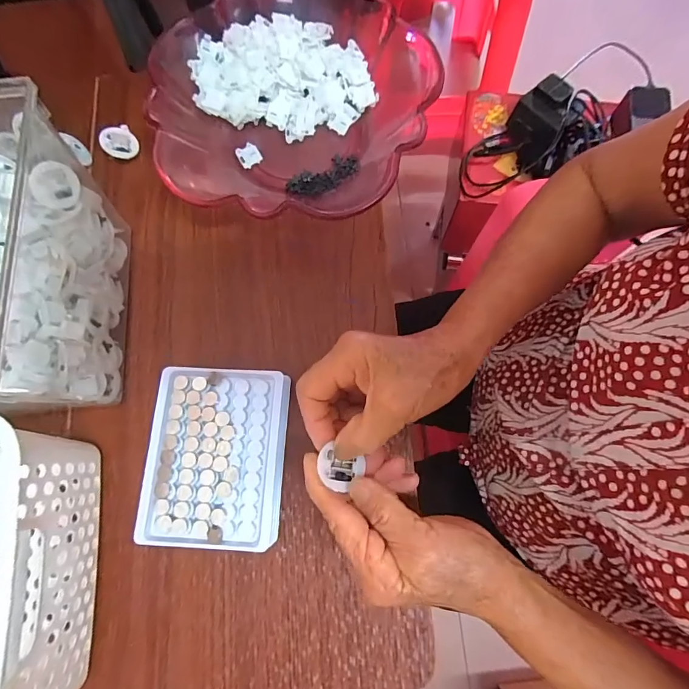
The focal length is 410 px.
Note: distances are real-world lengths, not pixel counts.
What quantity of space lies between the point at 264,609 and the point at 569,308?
1.139ft

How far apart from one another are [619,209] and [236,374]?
31.0 centimetres

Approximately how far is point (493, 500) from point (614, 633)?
144 millimetres

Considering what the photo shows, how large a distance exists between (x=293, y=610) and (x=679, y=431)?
11.14 inches

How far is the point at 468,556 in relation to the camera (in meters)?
0.221

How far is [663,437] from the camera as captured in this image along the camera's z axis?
227 millimetres

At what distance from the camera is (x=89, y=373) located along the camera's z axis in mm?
310

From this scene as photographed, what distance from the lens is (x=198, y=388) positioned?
1.048 ft

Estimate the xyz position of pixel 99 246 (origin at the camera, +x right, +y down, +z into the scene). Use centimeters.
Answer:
(-20.2, -8.0, 33.5)

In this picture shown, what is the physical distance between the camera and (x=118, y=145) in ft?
1.308

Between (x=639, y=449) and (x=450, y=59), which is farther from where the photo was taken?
(x=450, y=59)

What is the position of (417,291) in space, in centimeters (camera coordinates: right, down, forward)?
(16.6, -12.0, 93.2)

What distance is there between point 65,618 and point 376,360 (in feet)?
0.867

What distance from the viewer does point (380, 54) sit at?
15.30 inches

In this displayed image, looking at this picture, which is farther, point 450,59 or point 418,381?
point 450,59

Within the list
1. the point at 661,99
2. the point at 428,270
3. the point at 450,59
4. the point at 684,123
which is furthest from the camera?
the point at 450,59

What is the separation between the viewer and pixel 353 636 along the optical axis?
0.997 feet

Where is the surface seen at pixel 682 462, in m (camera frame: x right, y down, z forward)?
(0.180, 0.063, 0.218)

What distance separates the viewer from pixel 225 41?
0.391 m

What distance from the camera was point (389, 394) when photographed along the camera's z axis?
0.237 meters

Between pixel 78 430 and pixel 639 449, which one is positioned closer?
pixel 639 449

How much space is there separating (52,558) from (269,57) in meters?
0.447

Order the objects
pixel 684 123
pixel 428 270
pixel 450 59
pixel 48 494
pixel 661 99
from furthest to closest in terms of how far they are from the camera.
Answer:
1. pixel 450 59
2. pixel 428 270
3. pixel 661 99
4. pixel 48 494
5. pixel 684 123
